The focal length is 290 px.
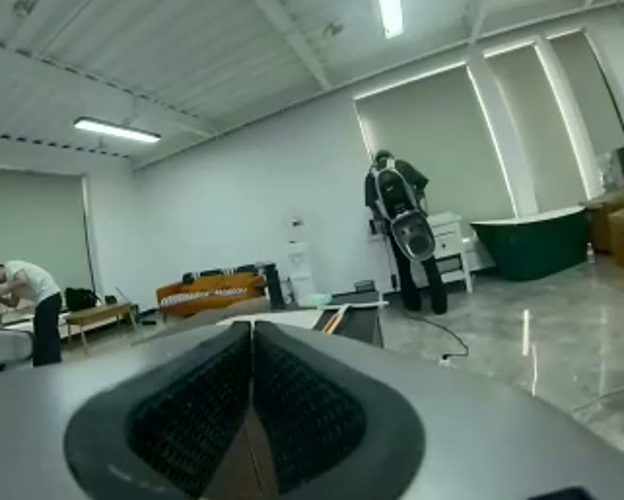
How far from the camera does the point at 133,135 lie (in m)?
2.865

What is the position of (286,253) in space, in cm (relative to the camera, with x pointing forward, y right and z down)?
(419.8, -35.2, 6.0)

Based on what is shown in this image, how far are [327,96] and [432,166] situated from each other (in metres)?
1.697

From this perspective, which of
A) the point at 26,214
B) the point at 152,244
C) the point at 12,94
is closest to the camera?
the point at 12,94

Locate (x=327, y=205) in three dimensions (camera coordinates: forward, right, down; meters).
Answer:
(3.953, 0.216, -0.591)

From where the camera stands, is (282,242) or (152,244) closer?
(282,242)

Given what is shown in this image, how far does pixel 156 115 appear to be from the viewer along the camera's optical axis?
2989 millimetres

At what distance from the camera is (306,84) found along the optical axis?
3529 millimetres

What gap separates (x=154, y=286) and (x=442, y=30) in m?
6.061

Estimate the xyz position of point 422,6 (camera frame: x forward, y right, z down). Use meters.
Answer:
(2.375, 1.291, -2.410)

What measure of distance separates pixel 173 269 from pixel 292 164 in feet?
9.080

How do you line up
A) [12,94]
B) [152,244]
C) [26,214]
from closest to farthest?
[12,94]
[26,214]
[152,244]

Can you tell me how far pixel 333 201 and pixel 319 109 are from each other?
129.9 centimetres

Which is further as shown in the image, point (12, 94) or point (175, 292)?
point (175, 292)

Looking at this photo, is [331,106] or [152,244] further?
[152,244]

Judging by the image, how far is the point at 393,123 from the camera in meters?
3.648

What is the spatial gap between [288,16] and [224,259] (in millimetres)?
3507

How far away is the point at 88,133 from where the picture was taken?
3201mm

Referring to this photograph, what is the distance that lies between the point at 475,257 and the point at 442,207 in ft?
2.397

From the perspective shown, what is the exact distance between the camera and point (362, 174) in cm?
378.0

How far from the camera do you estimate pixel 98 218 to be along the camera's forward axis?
404.5cm

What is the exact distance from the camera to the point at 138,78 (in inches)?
93.29

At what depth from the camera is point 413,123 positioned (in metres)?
3.585
